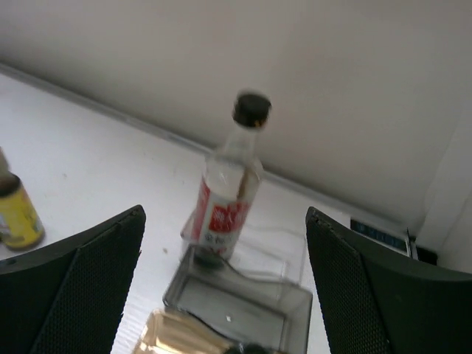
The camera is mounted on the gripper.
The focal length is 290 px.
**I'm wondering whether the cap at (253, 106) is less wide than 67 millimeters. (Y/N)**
Y.

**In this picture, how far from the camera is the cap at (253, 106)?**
247 millimeters.

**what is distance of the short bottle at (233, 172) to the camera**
289 millimeters.

